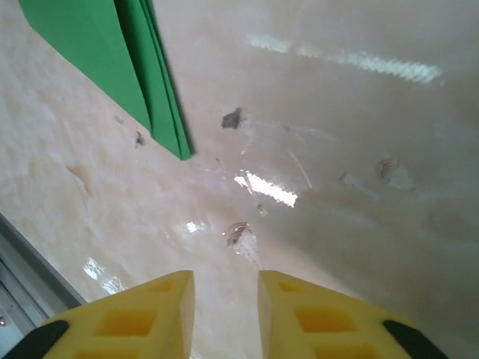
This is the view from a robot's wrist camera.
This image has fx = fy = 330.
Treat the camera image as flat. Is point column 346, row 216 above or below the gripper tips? Above
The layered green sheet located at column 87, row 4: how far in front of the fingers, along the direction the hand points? 9.4 centimetres
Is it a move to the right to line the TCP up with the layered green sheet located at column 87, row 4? No
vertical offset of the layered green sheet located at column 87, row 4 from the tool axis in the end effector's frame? 7.2 centimetres up
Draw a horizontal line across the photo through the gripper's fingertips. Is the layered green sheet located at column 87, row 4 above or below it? Above
